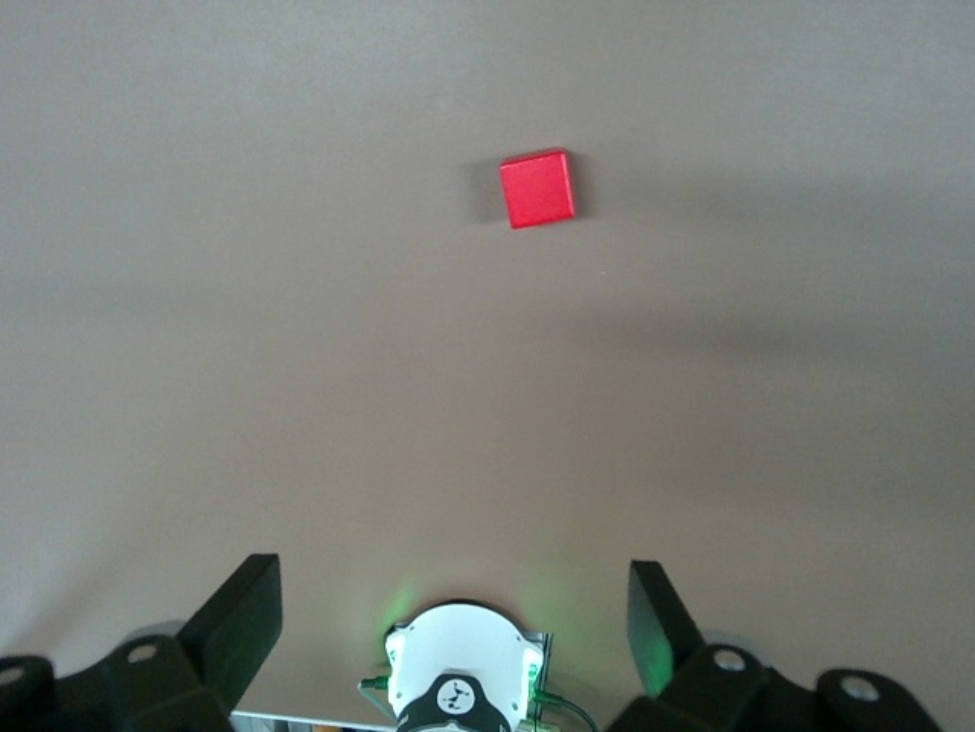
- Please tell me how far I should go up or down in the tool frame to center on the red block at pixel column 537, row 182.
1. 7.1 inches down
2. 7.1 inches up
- 2
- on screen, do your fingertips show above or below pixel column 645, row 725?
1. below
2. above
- 2
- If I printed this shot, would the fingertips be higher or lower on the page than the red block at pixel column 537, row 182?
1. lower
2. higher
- 1
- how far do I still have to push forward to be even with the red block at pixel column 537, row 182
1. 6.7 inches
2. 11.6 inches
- 2
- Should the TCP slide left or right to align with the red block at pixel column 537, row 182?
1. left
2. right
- 2
